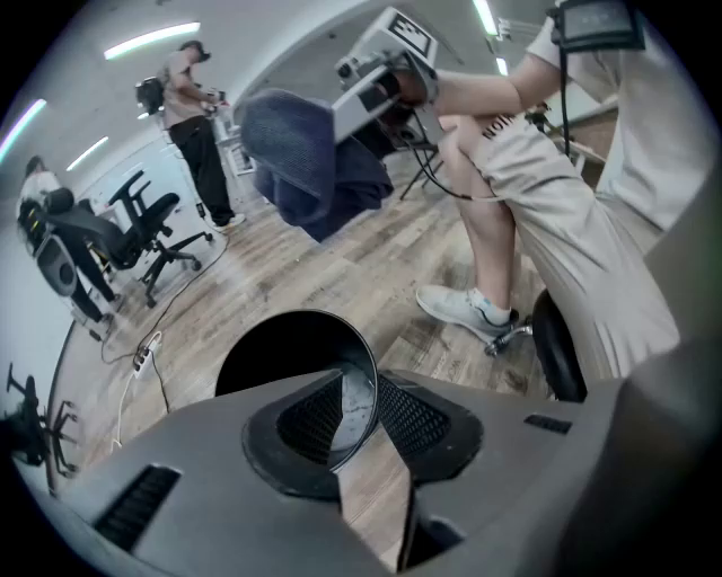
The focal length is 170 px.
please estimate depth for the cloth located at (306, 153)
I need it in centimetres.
10.0 centimetres
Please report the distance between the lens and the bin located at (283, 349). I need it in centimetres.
27.1 centimetres
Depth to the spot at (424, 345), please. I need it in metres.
0.445 metres
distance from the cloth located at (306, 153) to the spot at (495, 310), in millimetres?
480 millimetres
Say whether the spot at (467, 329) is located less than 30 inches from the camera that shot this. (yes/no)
yes
